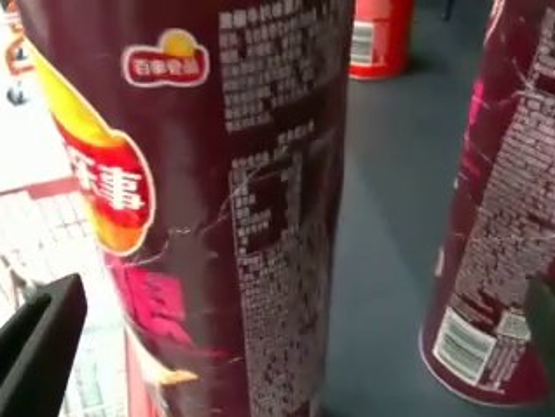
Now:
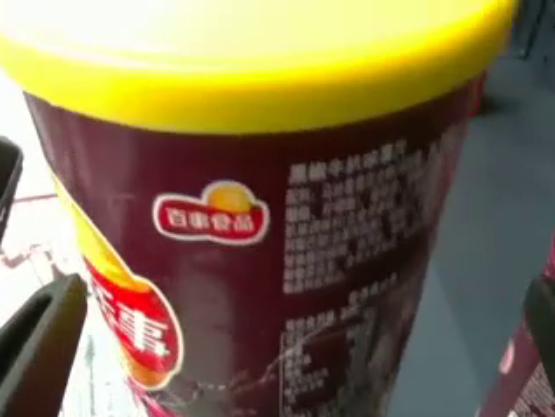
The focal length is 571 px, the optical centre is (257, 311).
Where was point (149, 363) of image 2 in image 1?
[127, 222]
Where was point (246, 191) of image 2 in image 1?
[190, 37]
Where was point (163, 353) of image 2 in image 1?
[138, 205]
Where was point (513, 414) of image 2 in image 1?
[449, 309]
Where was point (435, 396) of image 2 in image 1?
[384, 315]
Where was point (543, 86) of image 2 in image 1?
[464, 43]
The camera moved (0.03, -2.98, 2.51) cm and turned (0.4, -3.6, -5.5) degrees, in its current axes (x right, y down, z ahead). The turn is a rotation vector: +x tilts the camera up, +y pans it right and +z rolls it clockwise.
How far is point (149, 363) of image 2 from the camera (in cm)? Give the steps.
In image 1: (127, 222)
Lens distortion: small
Without the rotation = (127, 222) rotated by (-0.4, 3.6, 5.5) degrees = (173, 217)
Parallax in y = 217 − 363 = -146 px
Pixels from centre = 217 − 311 = -94 px
Depth = (focal length × move down − pixels from centre × move ahead) / parallax = (571 × (-2.98) − (-94) × 2.51) / (-146) = (-1701.58 − (-235.94)) / (-146) = -1465.64 / (-146) = 10.0 cm
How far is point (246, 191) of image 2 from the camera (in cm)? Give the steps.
In image 1: (190, 37)
Lens distortion: small
Without the rotation = (190, 37) rotated by (-0.4, 3.6, 5.5) degrees = (252, 40)
Parallax in y = 40 − 191 = -151 px
Pixels from centre = 40 − 311 = -271 px
Depth = (focal length × move down − pixels from centre × move ahead) / parallax = (571 × (-2.98) − (-271) × 2.51) / (-151) = (-1701.58 − (-680.21)) / (-151) = -1021.37 / (-151) = 6.8 cm
